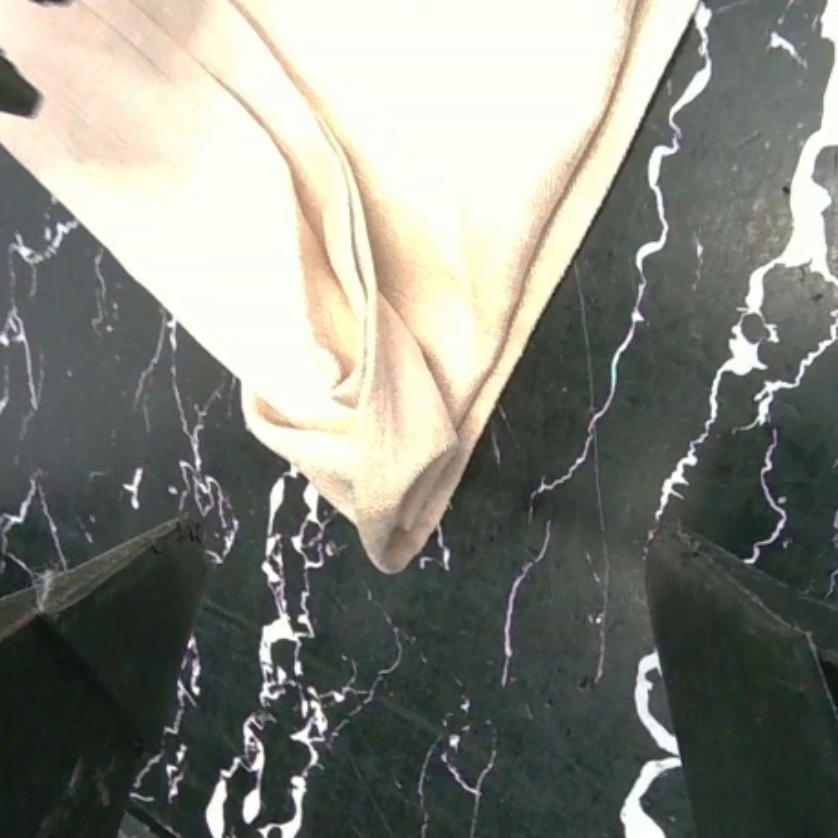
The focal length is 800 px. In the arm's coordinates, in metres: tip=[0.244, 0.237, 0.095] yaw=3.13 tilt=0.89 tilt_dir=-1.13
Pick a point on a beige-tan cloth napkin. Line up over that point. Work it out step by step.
Beige-tan cloth napkin: pixel (332, 163)
Spot straight below the gripper: (570, 483)
Gap right in the picture: about -0.067 m
Gap up in the picture: about 0.091 m
Picture right, in the arm's axes = (cos(yaw), sin(yaw)) = (cos(3.13), sin(3.13)) = (-1.000, 0.012)
Picture up, in the arm's axes = (-sin(yaw), cos(yaw)) = (-0.012, -1.000)
Move = gap right * picture right + gap up * picture up = -0.067 * (-1.000, 0.012) + 0.091 * (-0.012, -1.000) = (0.066, -0.092) m
Target = tip + move = (0.244, 0.237) + (0.066, -0.092) = (0.310, 0.145) m
Length of the move = sqrt(0.066^2 + (-0.092)^2) = 0.113 m
Lined up before the move (within 0.02 m)? 0.113 >= 0.02, so no
